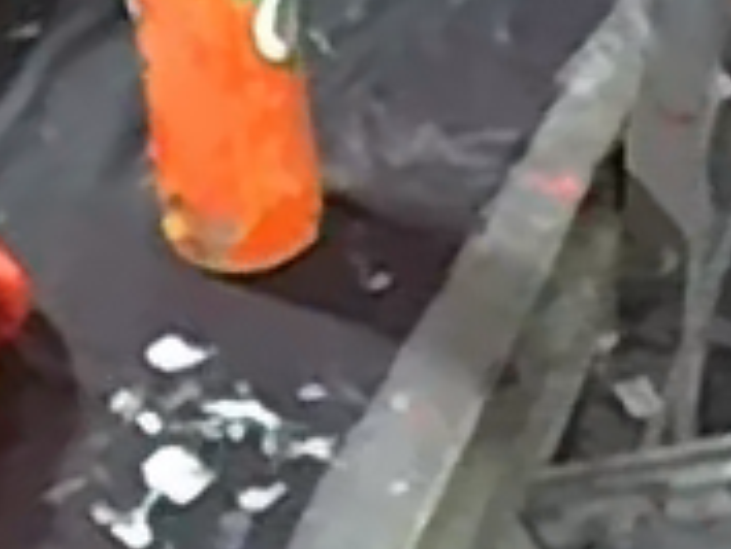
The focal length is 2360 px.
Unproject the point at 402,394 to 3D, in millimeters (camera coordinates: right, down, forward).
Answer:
(14, 44, 876)

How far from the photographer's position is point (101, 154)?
1013mm

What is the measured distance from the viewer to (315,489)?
2.782 ft

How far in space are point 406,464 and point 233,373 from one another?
8.2 centimetres

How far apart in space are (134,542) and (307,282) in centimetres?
15.5

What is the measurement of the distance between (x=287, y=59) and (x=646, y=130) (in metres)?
0.178

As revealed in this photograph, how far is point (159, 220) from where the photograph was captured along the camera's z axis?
0.960 meters

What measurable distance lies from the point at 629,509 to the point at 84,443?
23.3 cm

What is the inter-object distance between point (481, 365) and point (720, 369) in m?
0.786

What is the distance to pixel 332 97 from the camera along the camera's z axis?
41.14 inches

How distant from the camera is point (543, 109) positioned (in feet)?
3.407

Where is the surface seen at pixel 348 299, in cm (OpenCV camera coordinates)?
(-0.6, 1.0, 93.2)

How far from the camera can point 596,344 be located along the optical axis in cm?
100.0

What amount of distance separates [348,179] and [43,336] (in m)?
0.153

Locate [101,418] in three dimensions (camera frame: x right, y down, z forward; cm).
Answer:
(-9.7, 5.3, 87.5)

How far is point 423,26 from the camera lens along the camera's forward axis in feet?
3.519

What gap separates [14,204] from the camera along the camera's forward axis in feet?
3.207

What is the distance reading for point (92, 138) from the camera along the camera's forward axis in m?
1.021
